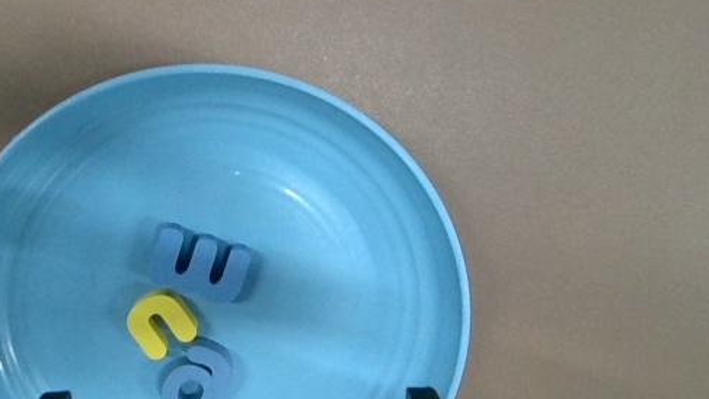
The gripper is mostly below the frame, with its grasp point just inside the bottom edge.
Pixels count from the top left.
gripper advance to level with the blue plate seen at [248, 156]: 2.3in.
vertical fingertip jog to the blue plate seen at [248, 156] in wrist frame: 2.6in up.
